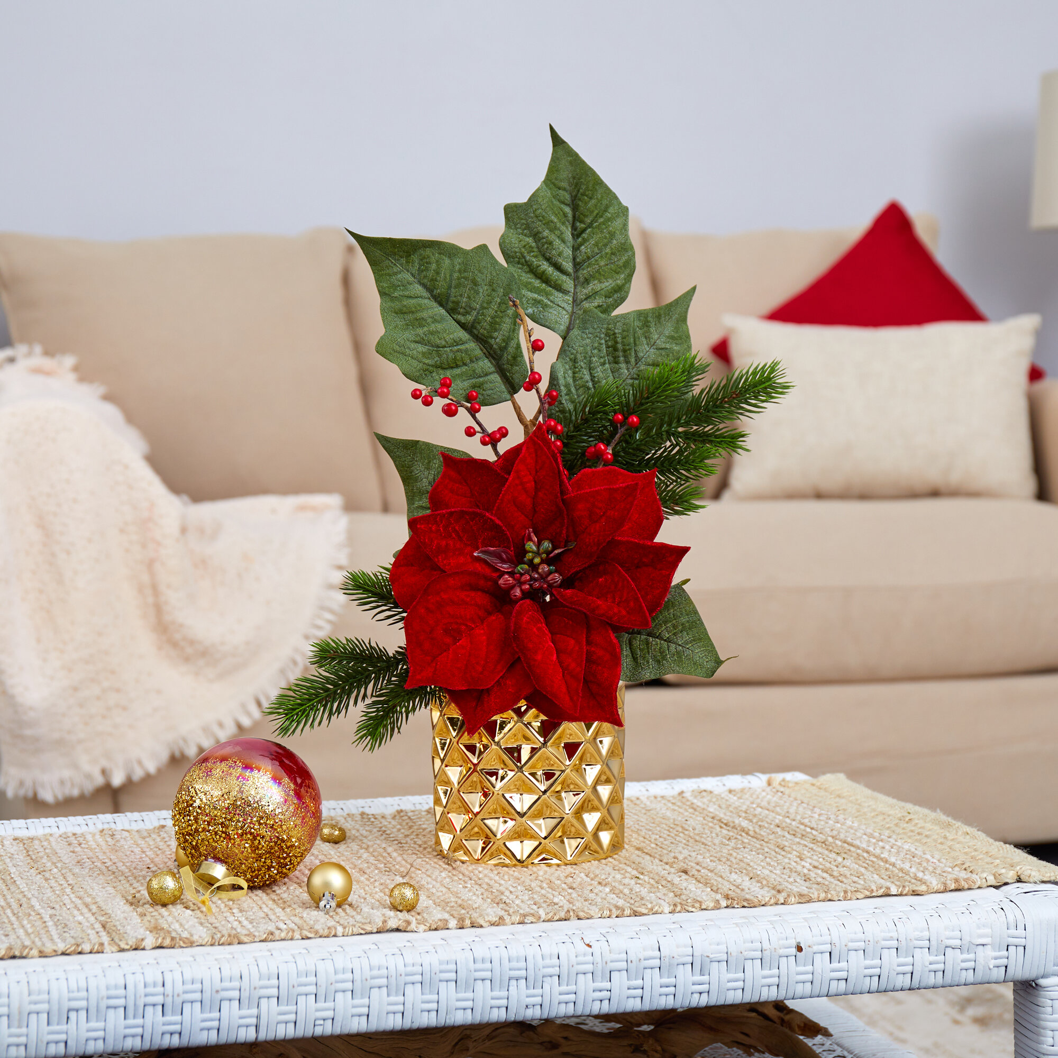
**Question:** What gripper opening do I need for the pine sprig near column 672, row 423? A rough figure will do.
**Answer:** Approximately 10 centimeters

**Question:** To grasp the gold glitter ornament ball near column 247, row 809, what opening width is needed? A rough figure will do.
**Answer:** Approximately 9 centimeters

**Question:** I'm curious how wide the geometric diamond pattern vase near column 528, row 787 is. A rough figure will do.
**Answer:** Approximately 12 centimeters

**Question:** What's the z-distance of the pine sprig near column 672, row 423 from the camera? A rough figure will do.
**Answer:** Approximately 120 centimeters

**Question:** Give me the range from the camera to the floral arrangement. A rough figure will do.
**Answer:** Approximately 113 centimeters

